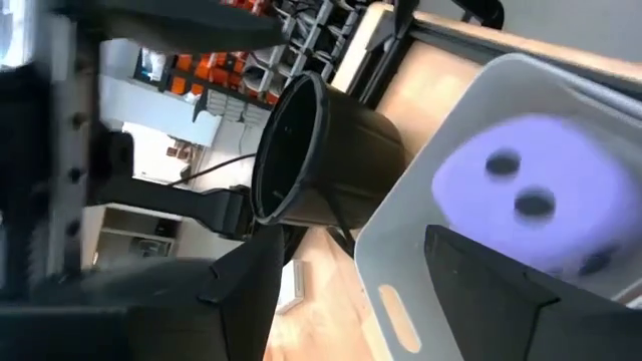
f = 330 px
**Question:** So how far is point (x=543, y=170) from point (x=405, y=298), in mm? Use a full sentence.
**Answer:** As the crow flies, point (x=543, y=170) to point (x=405, y=298) is 148 mm.

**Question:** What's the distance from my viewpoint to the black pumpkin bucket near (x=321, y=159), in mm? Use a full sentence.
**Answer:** The distance from the camera to the black pumpkin bucket near (x=321, y=159) is 294 mm.

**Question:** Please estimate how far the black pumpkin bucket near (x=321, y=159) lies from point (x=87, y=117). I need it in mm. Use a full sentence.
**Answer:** Measured in 3D, the distance from the black pumpkin bucket near (x=321, y=159) to point (x=87, y=117) is 191 mm.

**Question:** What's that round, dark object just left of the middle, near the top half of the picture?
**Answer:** A black bucket

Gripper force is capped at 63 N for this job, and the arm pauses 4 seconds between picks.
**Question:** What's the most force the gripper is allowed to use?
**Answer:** 63 N

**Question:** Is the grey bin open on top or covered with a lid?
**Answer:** Open on top

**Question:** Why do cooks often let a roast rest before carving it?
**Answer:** Resting helps the meat hold on to its juices when it's sliced.

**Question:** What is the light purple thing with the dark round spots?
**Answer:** It looks like a big, soft die with rounded corners.

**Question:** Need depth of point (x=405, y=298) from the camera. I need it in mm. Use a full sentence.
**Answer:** Measured from the camera, point (x=405, y=298) is 260 mm away.

